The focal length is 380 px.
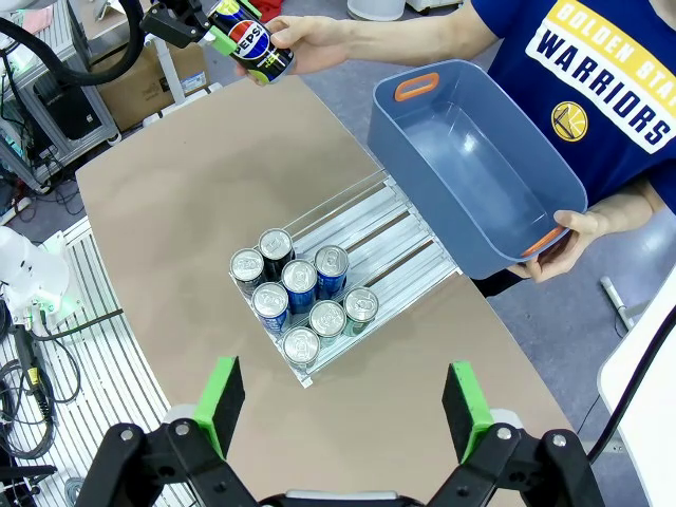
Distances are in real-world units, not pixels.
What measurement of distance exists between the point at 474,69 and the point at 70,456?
1103 millimetres

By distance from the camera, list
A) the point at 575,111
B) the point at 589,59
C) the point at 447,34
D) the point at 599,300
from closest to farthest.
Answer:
the point at 589,59, the point at 575,111, the point at 447,34, the point at 599,300

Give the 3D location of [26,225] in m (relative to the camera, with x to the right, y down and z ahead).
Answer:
(-1.673, -0.216, 1.553)

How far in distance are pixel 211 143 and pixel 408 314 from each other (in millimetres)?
551

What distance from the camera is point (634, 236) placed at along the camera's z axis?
1.871 metres

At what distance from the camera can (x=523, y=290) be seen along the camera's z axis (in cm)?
169.6

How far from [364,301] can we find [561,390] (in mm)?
1552

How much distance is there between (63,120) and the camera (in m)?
1.520

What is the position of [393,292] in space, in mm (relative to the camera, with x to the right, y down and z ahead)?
(101, 48, 688)

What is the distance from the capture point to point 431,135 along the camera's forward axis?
1.768 feet

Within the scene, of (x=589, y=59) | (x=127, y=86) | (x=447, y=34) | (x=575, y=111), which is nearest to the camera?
(x=589, y=59)

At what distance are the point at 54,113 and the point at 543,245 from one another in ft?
7.407

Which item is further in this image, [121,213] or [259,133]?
[259,133]

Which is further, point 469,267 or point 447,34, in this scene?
point 447,34

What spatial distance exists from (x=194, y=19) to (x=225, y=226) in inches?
17.68

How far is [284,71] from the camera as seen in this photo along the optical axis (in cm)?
39.8

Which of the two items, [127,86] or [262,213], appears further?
[127,86]

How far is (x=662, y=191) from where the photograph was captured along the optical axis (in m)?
0.433

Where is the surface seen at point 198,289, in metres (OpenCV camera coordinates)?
(-0.257, 0.045, 0.670)

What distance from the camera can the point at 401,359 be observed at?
651mm

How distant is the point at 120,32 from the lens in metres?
1.595

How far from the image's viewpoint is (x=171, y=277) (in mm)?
674

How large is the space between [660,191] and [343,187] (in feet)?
1.953
